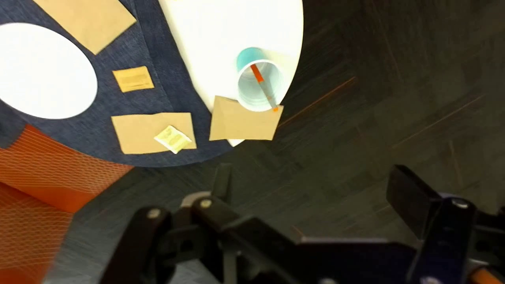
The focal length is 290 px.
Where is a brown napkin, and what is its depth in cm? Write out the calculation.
Position in the image: (239, 123)
Opposite edges: (211, 117), (276, 127)
Size in the image = sqrt((276 - 211)**2 + (127 - 117)**2) = 66 px
Real size ~ 16.1 cm
Distance = focal length * real size / size in the image = 290 * 16.1 / 66 = 70.7 cm
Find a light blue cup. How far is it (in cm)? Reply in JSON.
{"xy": [251, 99], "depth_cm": 54.2}
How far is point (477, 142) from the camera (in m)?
2.002
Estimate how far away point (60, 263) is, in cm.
201.8
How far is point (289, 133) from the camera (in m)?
1.678
